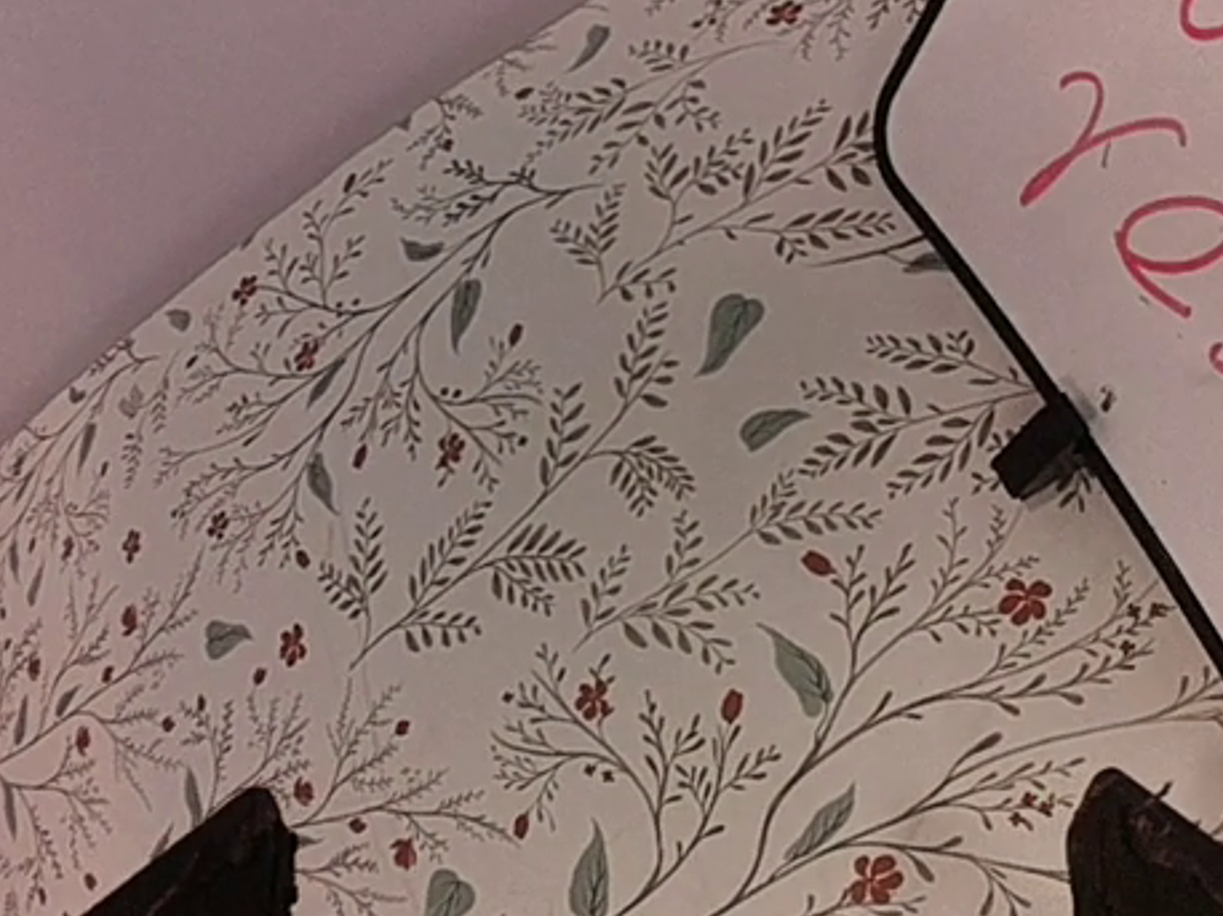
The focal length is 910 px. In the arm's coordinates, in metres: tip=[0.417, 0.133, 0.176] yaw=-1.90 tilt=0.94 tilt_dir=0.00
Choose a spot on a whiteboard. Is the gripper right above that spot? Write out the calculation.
Whiteboard: at (1202, 113)
Where the gripper would land: (923, 786)
Gap right in the picture: about 0.100 m
Gap up in the picture: about 0.139 m
Picture right, in the arm's axes = (cos(yaw), sin(yaw)) = (cos(-1.90), sin(-1.90)) = (-0.323, -0.946)
Picture up, in the arm's axes = (-sin(yaw), cos(yaw)) = (0.946, -0.323)
Move = gap right * picture right + gap up * picture up = 0.100 * (-0.323, -0.946) + 0.139 * (0.946, -0.323) = (0.099, -0.139) m
New position = tip + move = (0.417, 0.133) + (0.099, -0.139) = (0.516, -0.006) m
Length of the move = sqrt(0.099^2 + (-0.139)^2) = 0.171 m
Lined up (within 0.02 m)? 0.171 >= 0.02, so no
